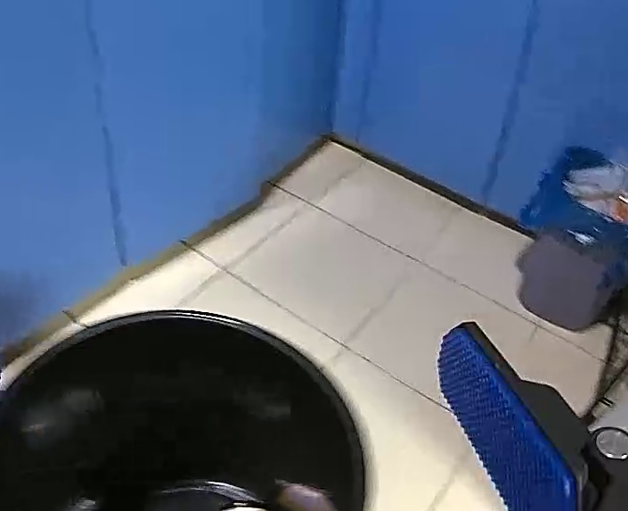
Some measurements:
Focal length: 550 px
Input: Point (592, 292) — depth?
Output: 99.7 centimetres, roughly.
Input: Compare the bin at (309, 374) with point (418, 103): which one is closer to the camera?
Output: The closer one is the bin at (309, 374).
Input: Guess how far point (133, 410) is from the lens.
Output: Maybe 39.0 centimetres.
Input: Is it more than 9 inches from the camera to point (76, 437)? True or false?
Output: True.
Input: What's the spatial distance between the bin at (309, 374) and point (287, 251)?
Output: Somewhere around 86.5 centimetres.
